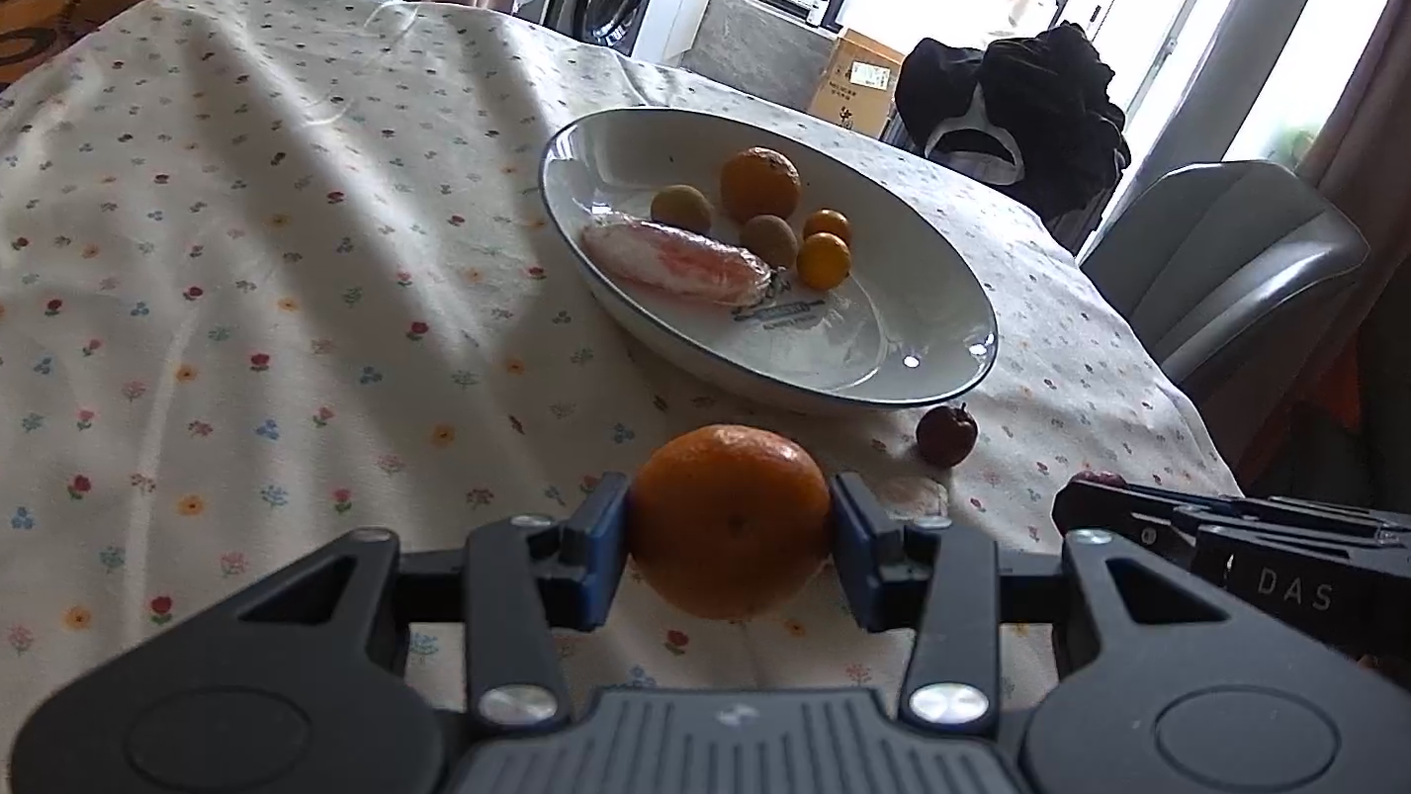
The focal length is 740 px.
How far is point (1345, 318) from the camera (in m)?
1.011
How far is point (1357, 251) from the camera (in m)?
0.661
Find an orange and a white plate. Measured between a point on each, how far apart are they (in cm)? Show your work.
Orange: pixel (730, 509), depth ≈ 12.4 cm
White plate: pixel (905, 335), depth ≈ 32.4 cm
Offset across the image ≈ 8.2 cm
Depth offset = 32.4 - 12.4 = 20.0 cm
Total distance = sqrt(offset across the image^2 + depth offset^2) = sqrt(8.2^2 + 20.0^2) = 21.6 cm
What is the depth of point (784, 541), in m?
0.124
